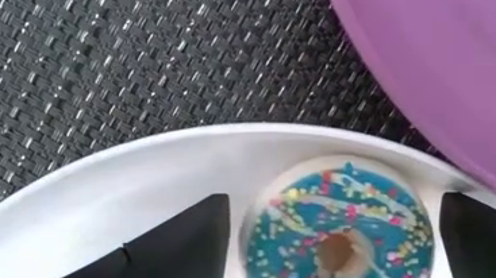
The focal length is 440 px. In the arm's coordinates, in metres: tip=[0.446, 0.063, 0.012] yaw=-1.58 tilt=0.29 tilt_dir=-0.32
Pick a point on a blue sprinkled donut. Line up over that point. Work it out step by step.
Blue sprinkled donut: at (337, 255)
Going straight down, the gripper lands at: (339, 215)
Gap right in the picture ≈ -0.002 m
Gap up in the picture ≈ -0.007 m
Picture right, in the arm's axes = (cos(yaw), sin(yaw)) = (cos(-1.58), sin(-1.58)) = (-0.009, -1.000)
Picture up, in the arm's axes = (-sin(yaw), cos(yaw)) = (1.000, -0.009)
Move = gap right · picture right + gap up · picture up = -0.002 · (-0.009, -1.000) + (-0.007) · (1.000, -0.009) = (-0.007, 0.002) m
New position = tip + move = (0.446, 0.063) + (-0.007, 0.002) = (0.439, 0.065) m
Distance to move = √((-0.007)² + 0.002²) = 0.007 m
Lined up to begin with (within 0.02 m)? 0.007 < 0.02, so yes
